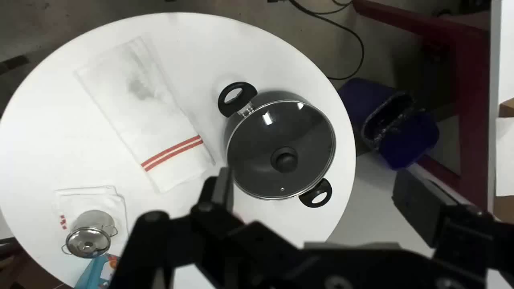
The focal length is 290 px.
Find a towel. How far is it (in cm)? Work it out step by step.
Location: (144, 116)
Edge pixels: (105, 52), (184, 181)
Apparent size = √((184 - 105)² + (181 - 52)²) = 151 px
Physical size ≈ 32.9 cm
Distance from the camera = focal length × physical size / apparent size = 290 × 32.9 / 151 = 63.2 cm
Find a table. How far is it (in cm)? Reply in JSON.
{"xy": [40, 132], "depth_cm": 62.5}
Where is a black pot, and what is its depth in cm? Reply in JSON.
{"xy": [276, 132], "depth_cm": 60.4}
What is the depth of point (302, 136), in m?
0.616
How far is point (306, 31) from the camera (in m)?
1.448
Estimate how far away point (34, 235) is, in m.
0.731
